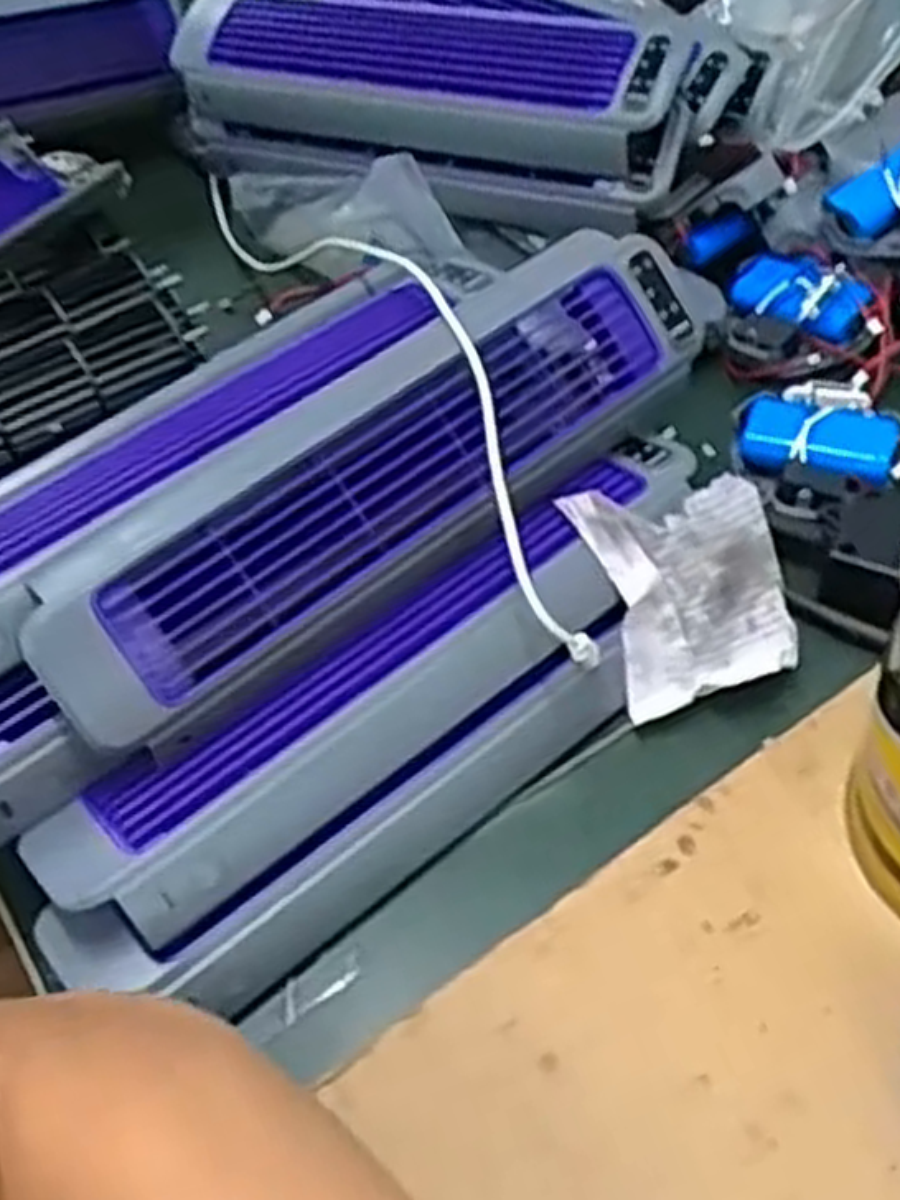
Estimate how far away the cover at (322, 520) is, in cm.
49.6
